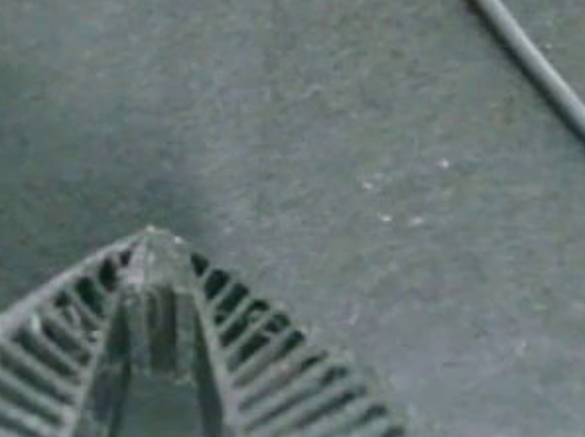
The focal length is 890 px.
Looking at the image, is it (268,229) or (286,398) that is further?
(268,229)

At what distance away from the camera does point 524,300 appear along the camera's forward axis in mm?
158

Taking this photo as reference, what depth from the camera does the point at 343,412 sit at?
3.84 inches

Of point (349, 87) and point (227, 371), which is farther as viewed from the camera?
point (349, 87)

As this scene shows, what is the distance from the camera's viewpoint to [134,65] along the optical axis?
156 millimetres

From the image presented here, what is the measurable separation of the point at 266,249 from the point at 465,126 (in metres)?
0.042

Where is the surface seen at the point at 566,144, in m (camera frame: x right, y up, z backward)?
(0.048, 0.013, -0.161)

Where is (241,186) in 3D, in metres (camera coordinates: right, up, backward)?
(-0.009, 0.006, -0.156)

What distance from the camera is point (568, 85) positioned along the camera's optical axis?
161mm

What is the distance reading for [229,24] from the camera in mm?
158

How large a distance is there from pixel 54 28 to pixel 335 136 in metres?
0.054

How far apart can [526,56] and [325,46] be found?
0.036m

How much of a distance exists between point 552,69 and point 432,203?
0.033m

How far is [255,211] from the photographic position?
156 millimetres

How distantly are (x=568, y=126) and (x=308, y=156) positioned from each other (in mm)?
46

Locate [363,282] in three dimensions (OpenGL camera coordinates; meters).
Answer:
(0.012, -0.011, -0.156)

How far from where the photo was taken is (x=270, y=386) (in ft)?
0.330

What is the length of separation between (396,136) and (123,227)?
51 mm

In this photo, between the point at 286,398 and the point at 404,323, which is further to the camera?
the point at 404,323

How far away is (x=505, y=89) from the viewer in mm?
161

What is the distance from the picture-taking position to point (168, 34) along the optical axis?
0.157 meters
